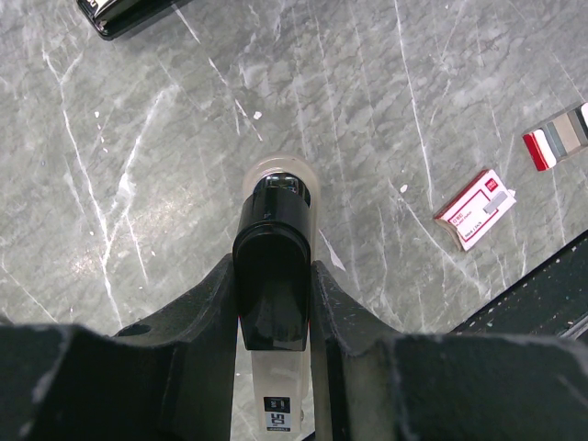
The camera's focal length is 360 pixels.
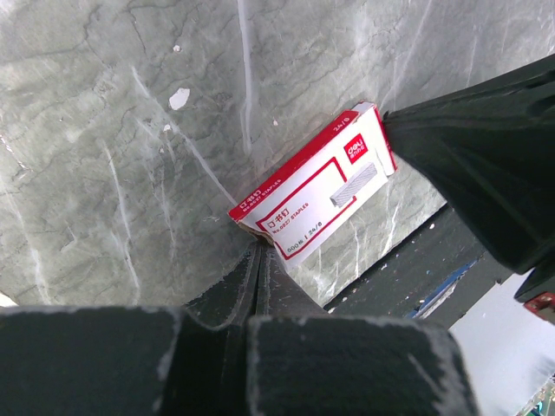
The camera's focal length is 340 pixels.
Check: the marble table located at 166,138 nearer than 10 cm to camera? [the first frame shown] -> No.
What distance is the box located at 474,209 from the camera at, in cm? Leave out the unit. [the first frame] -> 31.6
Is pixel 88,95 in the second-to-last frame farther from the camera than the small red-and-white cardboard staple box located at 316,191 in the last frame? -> Yes.
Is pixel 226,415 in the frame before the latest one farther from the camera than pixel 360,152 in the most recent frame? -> No.
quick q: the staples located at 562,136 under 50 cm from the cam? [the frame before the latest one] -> Yes.
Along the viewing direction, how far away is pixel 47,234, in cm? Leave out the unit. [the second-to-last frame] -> 28.1
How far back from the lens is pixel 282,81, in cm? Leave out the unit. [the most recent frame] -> 12.8
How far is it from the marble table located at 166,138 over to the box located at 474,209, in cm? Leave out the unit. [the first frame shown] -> 27.1
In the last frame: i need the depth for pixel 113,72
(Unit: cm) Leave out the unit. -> 10.1
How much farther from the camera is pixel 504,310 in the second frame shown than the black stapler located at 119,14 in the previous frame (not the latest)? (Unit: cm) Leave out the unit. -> 5.1
